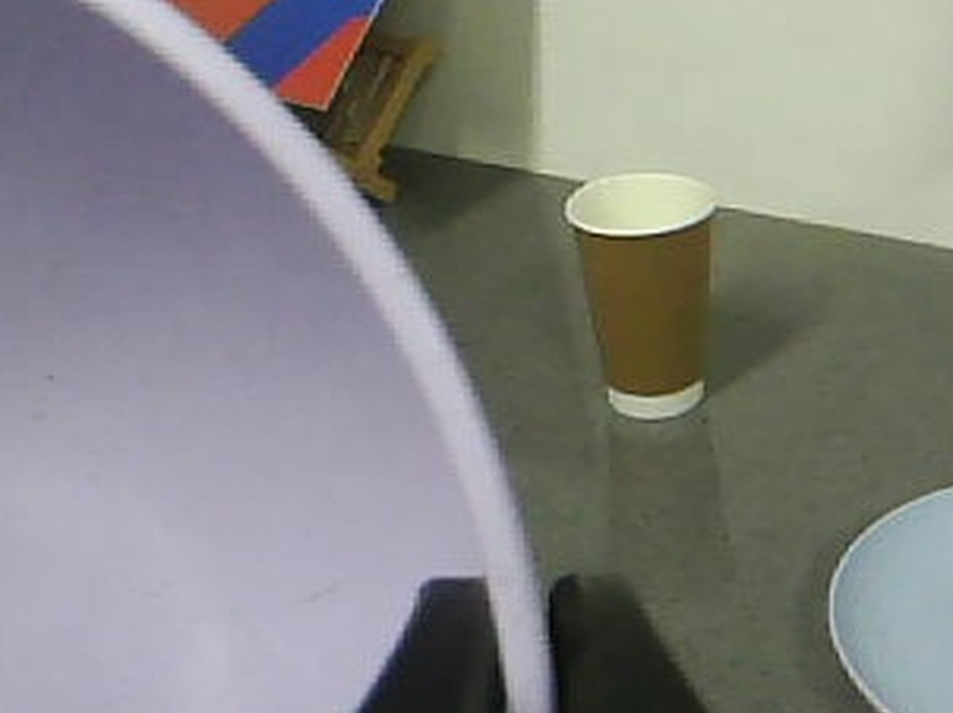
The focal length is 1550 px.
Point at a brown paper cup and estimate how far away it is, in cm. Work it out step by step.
Location: (642, 222)
Edge pixels: (640, 175), (640, 418)
Apparent size = 418 - 175 = 243 px
Actual size ≈ 14.6 cm
Depth = focal length × actual size / apparent size = 1550 × 14.6 / 243 = 93.1 cm
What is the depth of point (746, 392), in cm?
94.9
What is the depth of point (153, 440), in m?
0.162
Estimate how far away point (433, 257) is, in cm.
118.2
